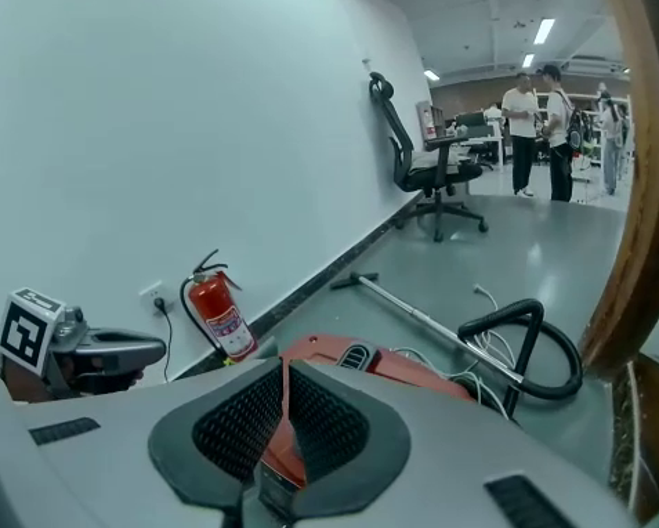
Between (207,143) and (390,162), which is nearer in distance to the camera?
(207,143)

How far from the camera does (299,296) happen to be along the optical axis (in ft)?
3.38

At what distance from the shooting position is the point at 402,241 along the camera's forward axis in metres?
1.46

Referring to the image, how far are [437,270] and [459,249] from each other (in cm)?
27.6

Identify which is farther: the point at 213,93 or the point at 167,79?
the point at 213,93

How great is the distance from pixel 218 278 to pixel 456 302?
96.1 cm

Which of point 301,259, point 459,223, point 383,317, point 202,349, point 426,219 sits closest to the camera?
point 202,349

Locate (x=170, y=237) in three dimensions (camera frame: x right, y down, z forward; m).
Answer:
(-0.506, -0.085, 0.545)

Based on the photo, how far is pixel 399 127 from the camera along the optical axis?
124.5cm

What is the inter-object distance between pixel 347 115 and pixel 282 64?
1.639 feet

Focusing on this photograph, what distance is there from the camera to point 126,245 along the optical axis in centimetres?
44.1

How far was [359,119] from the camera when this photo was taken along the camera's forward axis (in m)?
1.20

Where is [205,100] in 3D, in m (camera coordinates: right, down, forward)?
(-0.408, -0.578, 0.522)

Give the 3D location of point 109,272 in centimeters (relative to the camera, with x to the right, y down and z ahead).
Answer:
(-64.0, 3.5, 41.0)

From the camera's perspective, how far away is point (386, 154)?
1490mm

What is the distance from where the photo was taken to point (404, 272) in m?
1.14

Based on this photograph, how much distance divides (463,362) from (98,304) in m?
1.17

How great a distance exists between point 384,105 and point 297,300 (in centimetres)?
137.2

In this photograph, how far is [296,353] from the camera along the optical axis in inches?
11.07

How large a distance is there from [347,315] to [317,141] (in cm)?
85.6

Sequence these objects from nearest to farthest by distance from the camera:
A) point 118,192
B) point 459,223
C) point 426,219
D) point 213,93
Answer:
1. point 118,192
2. point 213,93
3. point 459,223
4. point 426,219

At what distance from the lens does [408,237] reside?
149.3cm

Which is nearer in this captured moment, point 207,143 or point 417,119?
point 207,143
